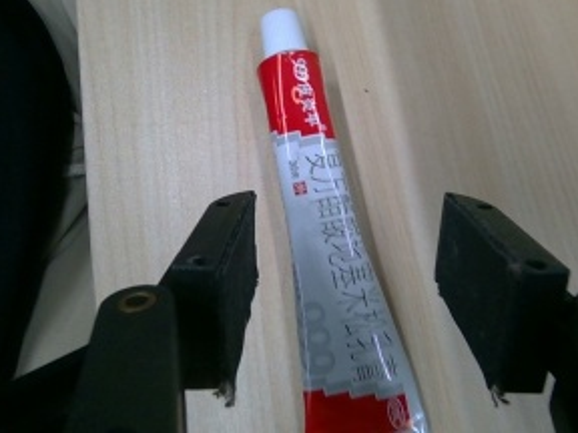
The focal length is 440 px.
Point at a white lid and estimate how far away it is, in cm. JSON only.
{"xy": [281, 37], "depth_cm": 13.8}
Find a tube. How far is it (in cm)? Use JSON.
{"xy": [360, 387], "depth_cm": 12.0}
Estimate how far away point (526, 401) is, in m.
0.115
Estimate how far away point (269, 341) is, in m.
0.135
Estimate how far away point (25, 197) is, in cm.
21.6
